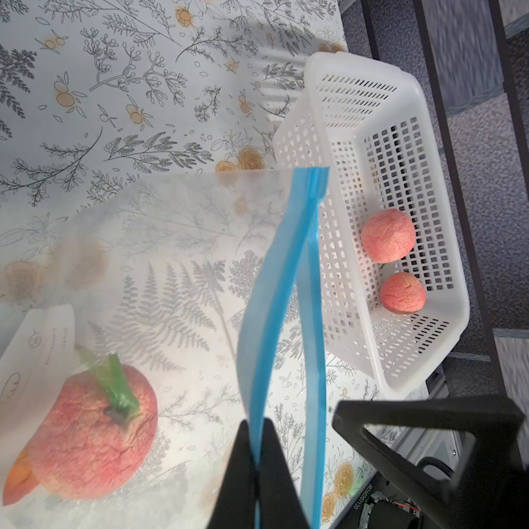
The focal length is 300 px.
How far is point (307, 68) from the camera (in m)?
0.290
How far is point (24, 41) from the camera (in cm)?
24.0
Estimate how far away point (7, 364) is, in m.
0.205
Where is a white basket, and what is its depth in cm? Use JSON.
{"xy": [356, 126], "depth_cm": 46.0}
